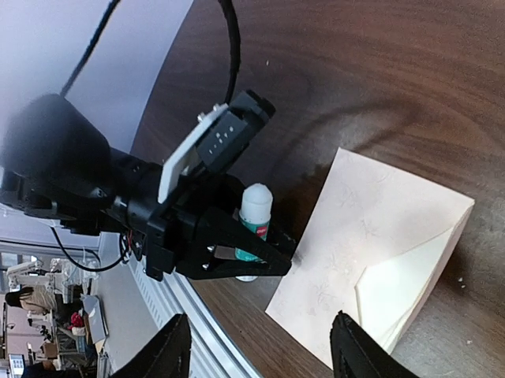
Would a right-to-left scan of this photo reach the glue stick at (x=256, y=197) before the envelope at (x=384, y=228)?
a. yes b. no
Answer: b
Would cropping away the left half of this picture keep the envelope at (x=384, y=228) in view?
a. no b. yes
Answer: b
